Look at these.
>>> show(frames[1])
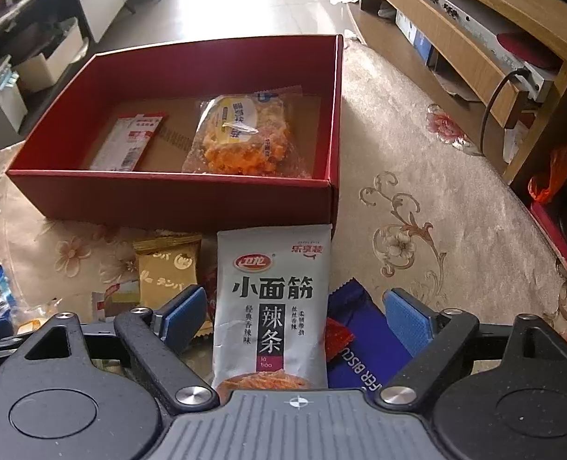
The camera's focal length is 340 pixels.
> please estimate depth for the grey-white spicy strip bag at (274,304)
182 millimeters
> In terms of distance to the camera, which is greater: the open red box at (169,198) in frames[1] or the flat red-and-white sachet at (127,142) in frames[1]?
the flat red-and-white sachet
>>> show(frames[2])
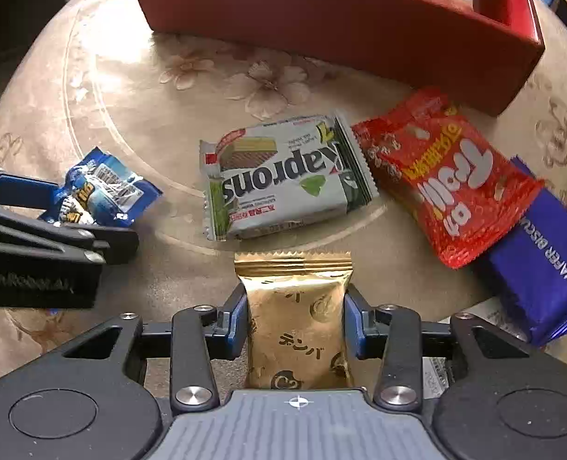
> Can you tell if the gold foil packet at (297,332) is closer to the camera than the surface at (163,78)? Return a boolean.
true
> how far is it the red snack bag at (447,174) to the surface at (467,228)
30 millimeters
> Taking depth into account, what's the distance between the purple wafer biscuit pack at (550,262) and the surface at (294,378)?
130 millimeters
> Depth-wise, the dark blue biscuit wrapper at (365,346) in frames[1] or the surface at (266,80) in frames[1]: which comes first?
the dark blue biscuit wrapper at (365,346) in frames[1]
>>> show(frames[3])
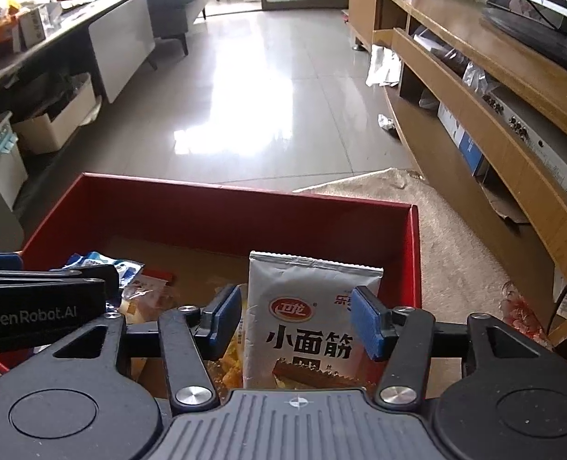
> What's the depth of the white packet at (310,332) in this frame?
168 millimeters
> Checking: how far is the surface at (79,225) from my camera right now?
261 millimeters
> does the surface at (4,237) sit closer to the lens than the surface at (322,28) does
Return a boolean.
true
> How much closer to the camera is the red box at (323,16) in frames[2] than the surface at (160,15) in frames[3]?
1040 millimeters
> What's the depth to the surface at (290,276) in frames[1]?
188 millimeters
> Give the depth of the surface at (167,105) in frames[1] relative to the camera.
338 millimeters
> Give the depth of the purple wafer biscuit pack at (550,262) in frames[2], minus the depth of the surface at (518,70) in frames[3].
-172 millimeters
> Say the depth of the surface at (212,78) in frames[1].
321 millimeters
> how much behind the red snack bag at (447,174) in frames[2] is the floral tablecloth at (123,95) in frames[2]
51 millimeters
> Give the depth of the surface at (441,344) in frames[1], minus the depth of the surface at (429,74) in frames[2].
-106 millimeters
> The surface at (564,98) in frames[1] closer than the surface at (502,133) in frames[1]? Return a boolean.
true
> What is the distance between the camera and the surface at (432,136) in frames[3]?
650 millimeters
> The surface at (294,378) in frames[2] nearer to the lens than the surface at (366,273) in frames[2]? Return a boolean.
true
